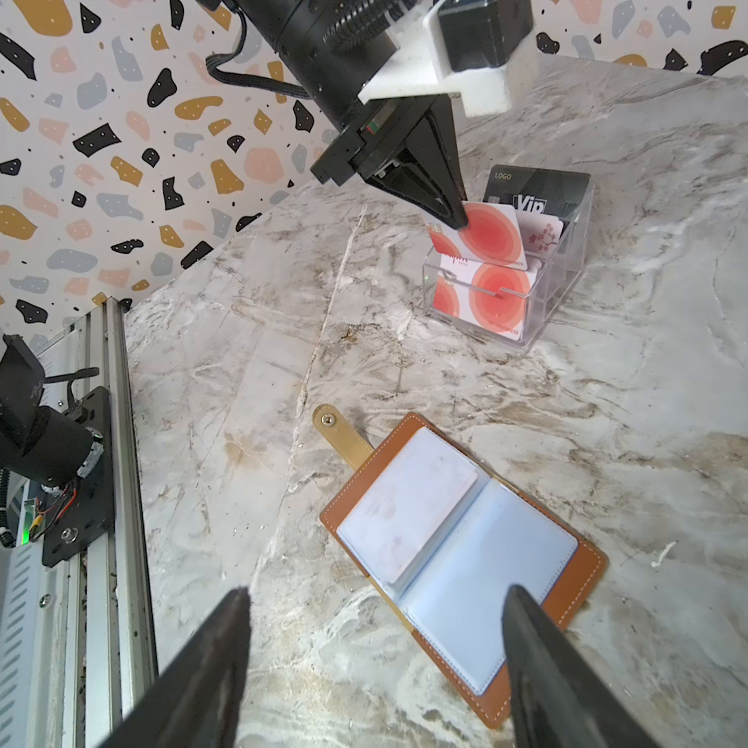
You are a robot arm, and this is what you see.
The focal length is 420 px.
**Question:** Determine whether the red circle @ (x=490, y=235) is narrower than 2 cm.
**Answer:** no

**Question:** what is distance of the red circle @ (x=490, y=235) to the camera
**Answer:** approx. 0.310 m

